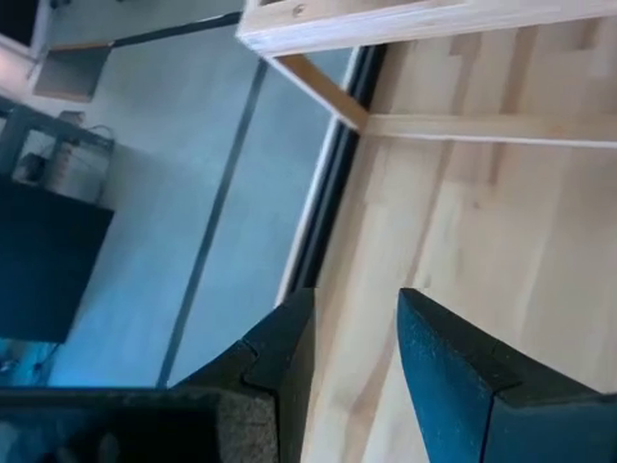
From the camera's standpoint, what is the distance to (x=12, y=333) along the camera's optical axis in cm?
219.4

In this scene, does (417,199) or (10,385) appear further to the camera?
(10,385)

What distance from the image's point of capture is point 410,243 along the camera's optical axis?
0.353m

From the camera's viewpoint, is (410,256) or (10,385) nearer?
(410,256)

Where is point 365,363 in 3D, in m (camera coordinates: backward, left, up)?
(-0.352, -0.049, -0.112)

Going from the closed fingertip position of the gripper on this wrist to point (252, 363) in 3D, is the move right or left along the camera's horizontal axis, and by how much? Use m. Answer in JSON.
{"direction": "left", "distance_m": 0.023}

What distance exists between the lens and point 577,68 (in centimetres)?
30.3

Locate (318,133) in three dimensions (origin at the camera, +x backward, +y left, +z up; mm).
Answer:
(-1672, -40, 393)

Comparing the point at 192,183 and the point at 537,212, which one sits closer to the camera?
the point at 537,212

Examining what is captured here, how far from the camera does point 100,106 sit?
120.91 inches

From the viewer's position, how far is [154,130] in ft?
8.178

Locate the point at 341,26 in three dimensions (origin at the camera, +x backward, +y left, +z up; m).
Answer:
(-0.235, -0.019, 0.116)

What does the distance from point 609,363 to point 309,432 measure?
0.797ft

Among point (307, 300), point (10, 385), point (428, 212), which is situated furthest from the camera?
point (10, 385)

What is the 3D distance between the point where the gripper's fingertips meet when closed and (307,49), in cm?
21.4

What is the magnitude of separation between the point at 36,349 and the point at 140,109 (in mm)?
1624

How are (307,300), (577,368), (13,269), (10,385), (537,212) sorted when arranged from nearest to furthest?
(307,300) → (577,368) → (537,212) → (13,269) → (10,385)

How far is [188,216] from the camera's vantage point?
2068 millimetres

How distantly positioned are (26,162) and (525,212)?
310.9cm

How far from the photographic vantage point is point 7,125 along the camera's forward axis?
239.7cm

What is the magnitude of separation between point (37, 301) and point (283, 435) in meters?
2.660

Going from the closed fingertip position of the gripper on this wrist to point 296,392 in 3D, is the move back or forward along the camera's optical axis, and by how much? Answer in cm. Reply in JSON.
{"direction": "back", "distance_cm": 3.7}

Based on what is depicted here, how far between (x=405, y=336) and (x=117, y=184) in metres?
2.797

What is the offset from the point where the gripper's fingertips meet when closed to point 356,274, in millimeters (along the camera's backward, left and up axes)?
(-270, -30, -19)

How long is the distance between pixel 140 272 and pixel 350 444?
2071 mm

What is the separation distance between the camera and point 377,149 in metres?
0.399

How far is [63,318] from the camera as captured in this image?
93.14 inches
